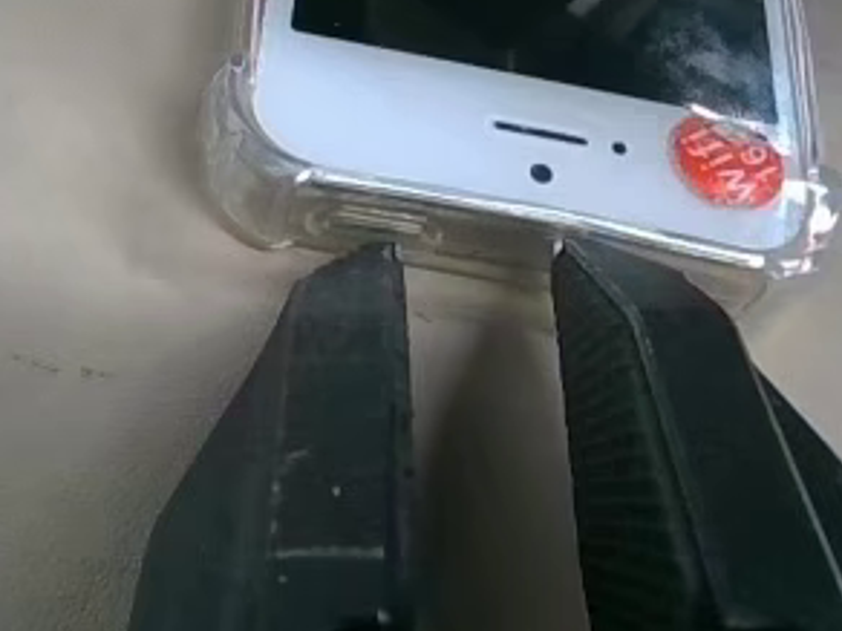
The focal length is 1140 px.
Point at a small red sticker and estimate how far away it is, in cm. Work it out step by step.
Pixel: (728, 157)
Opposite edges: (673, 146), (782, 185)
Size in the image = sqrt((782 - 673)**2 + (185 - 146)**2) = 116 px
Physical size ~ 1.1 cm
Distance = focal length * physical size / size in the image = 1140 * 1.1 / 116 = 10.8 cm
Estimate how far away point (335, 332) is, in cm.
8.7
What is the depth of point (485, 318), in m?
0.107
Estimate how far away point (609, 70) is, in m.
0.110
